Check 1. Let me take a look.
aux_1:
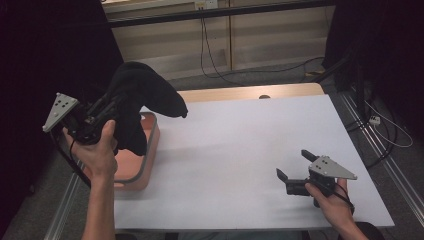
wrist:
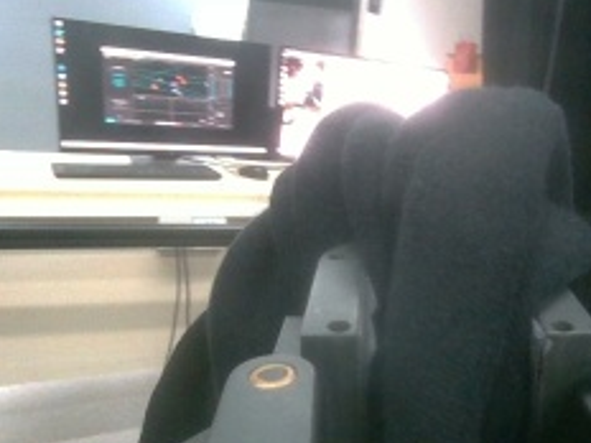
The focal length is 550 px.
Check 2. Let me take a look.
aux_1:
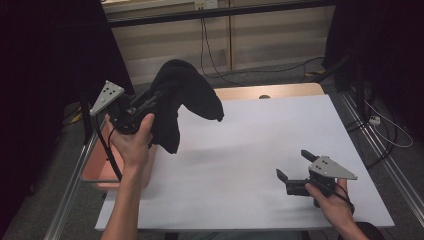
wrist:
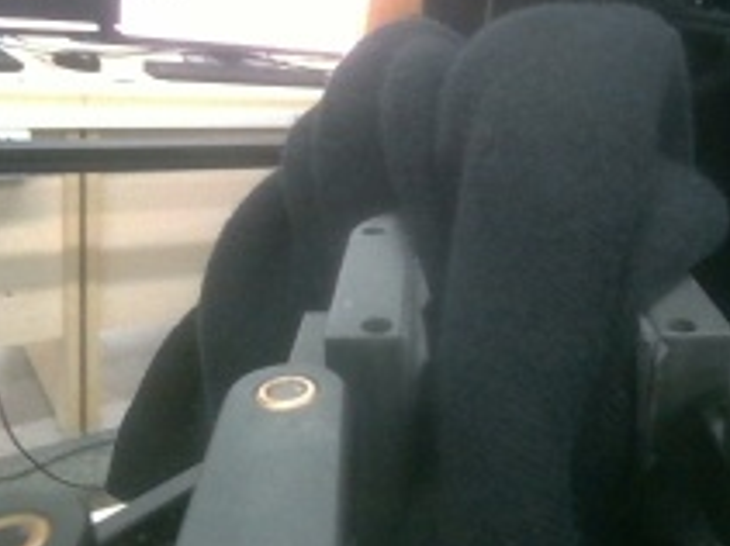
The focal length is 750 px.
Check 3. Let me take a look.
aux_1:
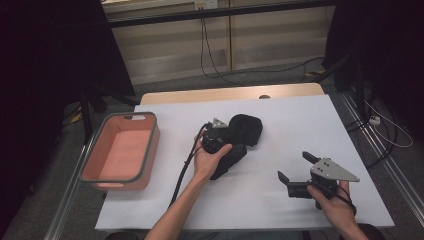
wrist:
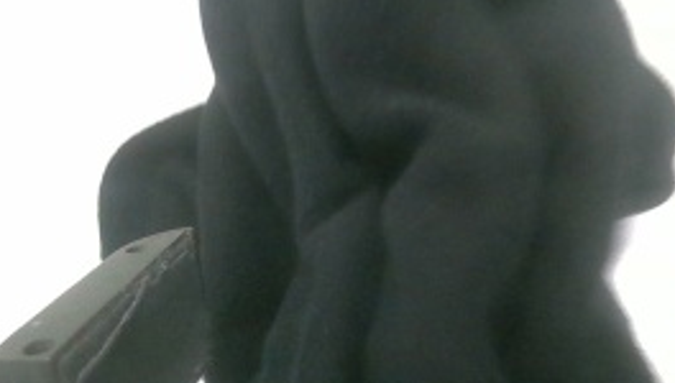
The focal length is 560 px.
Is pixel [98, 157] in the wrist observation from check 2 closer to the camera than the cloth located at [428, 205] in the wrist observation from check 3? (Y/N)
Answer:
N
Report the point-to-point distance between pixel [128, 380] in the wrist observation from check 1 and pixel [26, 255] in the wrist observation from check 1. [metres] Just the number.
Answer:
0.72
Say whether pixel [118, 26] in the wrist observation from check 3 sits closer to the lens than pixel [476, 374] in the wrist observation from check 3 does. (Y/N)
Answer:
N
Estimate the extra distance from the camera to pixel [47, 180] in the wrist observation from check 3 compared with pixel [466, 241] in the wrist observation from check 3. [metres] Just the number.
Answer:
0.07
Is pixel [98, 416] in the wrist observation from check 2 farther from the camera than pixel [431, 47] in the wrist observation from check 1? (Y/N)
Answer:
N
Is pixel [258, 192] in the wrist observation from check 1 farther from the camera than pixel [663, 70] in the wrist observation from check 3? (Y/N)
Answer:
Y
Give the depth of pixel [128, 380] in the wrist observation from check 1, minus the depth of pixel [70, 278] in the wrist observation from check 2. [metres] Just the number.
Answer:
0.42
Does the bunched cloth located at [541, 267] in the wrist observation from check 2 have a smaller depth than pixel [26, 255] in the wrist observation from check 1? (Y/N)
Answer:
Y
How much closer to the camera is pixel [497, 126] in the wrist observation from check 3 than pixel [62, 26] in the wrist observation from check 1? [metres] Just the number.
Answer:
1.52
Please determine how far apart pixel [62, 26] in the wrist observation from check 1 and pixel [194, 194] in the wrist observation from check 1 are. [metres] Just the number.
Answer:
0.60
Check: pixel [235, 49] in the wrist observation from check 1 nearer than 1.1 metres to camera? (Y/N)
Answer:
N
